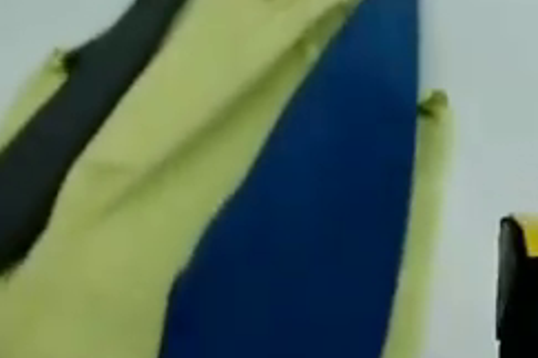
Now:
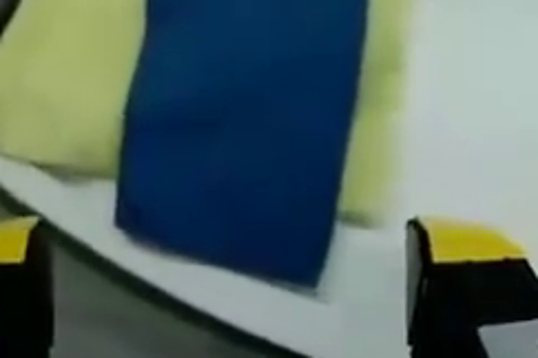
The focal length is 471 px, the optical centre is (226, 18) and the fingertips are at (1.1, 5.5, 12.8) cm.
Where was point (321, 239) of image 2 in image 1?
out of view
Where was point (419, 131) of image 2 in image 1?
out of view
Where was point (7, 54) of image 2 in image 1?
[13, 305]
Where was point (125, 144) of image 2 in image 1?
out of view
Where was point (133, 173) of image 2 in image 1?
out of view
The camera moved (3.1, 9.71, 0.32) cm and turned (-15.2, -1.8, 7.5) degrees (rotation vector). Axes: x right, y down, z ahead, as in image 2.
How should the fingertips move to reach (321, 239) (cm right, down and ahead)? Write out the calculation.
In image 1: out of view, so can't triangulate
Depth by eye ≈ 13.6 cm
Right of the camera ≈ 3.0 cm
Down from the camera ≈ 7.0 cm
From the fingertips = (right, down, depth) − fingertips = (3.0, 7.0, 13.6) − (1.1, 5.5, 12.8) = (1.9, 1.5, 0.8) cm
Would the fingertips close on that exact spot? maybe
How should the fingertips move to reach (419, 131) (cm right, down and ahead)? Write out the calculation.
In image 1: out of view, so can't triangulate
Depth by eye ≈ 14.4 cm
Right of the camera ≈ 6.4 cm
Down from the camera ≈ 3.8 cm
From the fingertips = (right, down, depth) − fingertips = (6.4, 3.8, 14.4) − (1.1, 5.5, 12.8) = (5.3, -1.7, 1.6) cm
Would the fingertips close on that exact spot? no
